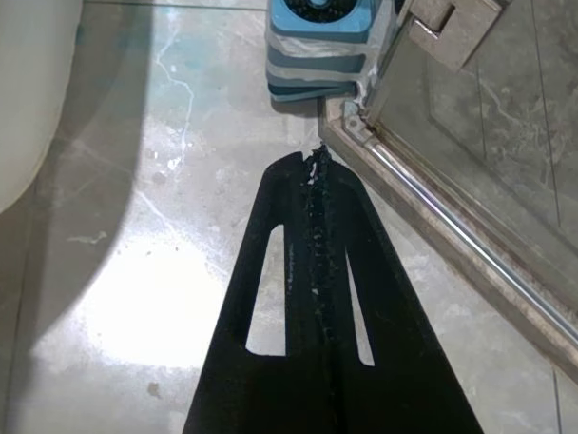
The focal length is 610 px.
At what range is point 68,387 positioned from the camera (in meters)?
0.63

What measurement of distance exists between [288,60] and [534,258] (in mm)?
310

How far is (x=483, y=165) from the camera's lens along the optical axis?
557 millimetres

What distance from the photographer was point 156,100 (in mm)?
724

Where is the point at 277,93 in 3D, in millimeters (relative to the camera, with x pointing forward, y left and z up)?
(685, 14, 138)

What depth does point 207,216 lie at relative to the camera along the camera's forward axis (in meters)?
0.69

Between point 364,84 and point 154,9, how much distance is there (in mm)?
310

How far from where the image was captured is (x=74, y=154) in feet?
2.29

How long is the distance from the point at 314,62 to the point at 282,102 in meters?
0.12

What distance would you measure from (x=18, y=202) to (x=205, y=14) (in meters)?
0.32

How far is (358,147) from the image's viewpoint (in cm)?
67.3

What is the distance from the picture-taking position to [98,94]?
0.72m

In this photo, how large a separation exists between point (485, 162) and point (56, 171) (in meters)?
0.46

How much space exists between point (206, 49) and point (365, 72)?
0.778ft

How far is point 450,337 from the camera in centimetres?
65.8

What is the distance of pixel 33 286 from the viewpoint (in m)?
0.65

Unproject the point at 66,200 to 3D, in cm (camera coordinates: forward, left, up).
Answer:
(68.3, 25.4, 1.9)

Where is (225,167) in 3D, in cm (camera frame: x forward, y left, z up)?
(70.4, 7.4, 5.7)
